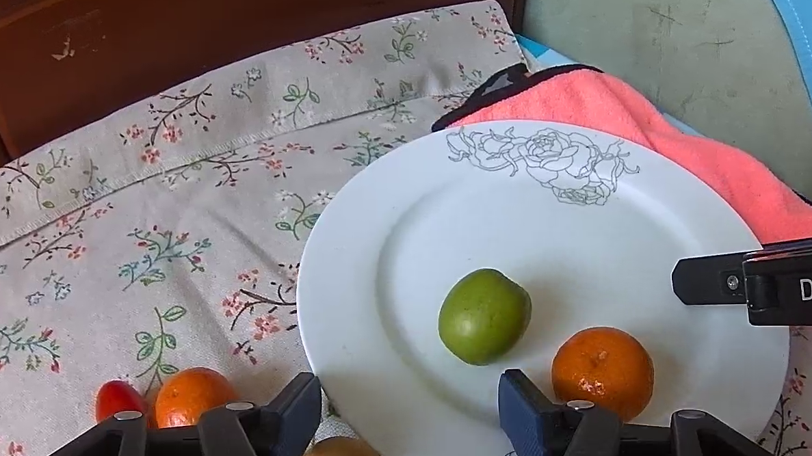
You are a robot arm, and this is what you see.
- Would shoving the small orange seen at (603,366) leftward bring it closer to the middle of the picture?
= yes
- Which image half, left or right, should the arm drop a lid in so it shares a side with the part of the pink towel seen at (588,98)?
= right
